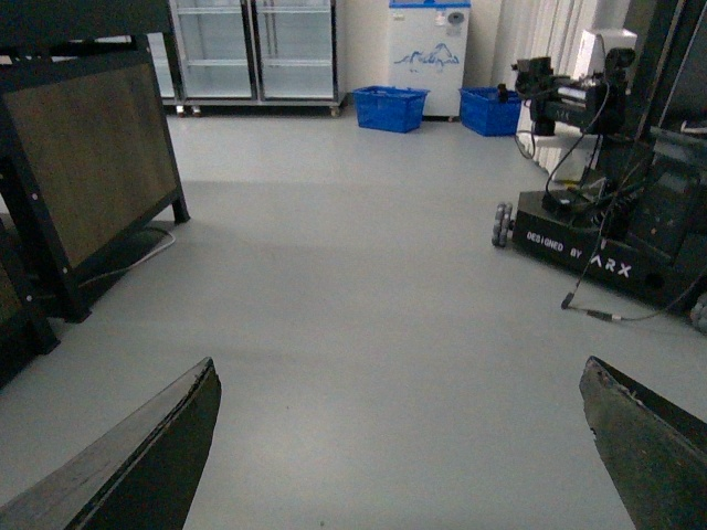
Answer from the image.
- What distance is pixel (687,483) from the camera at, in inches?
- 2.8 in
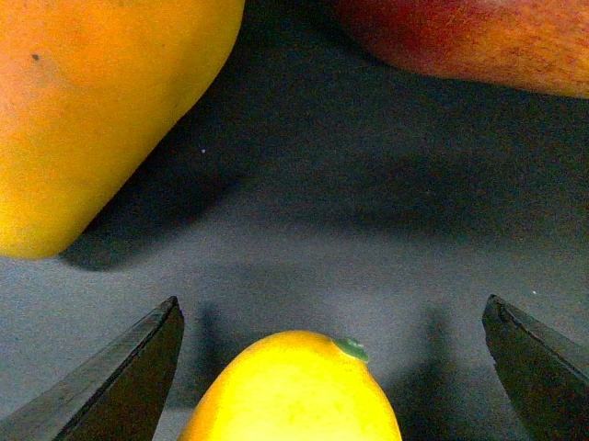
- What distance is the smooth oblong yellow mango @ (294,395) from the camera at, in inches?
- 3.0 in
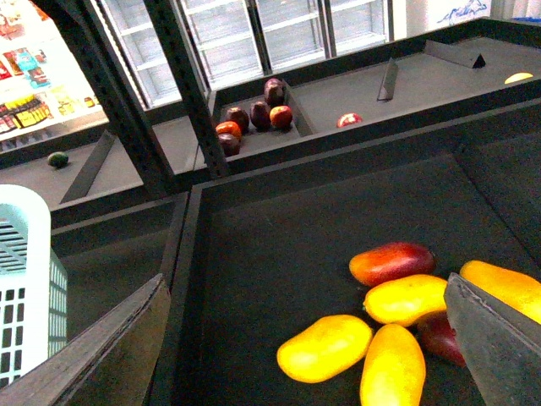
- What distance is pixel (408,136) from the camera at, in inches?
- 29.3 in
